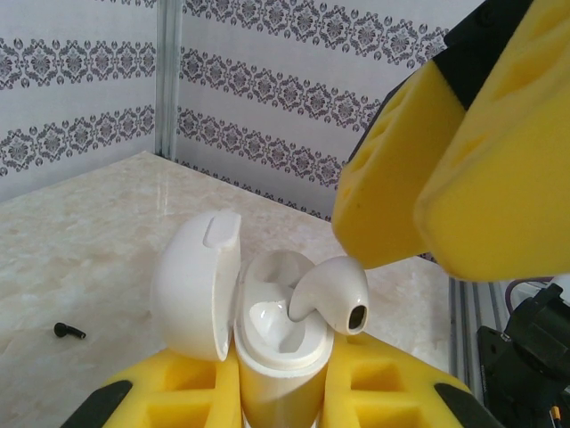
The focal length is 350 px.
From the camera, how far is the point at (223, 265), in cm?
Answer: 7.0 centimeters
What is the distance between the camera and the point at (295, 247), in cm?
Answer: 61.0 centimeters
what is distance between the point at (141, 182) and the point at (107, 228)
(Unit: cm)
Answer: 17.1 centimeters
Determine the additional camera distance of the point at (150, 166) over the point at (107, 228). (Unit: cm)
Answer: 21.8 centimeters
Who is nearer to the camera, the point at (296, 45) or the point at (520, 286)?
Answer: the point at (520, 286)
The point at (141, 182) is less than 30 centimeters from camera, true?
Answer: no
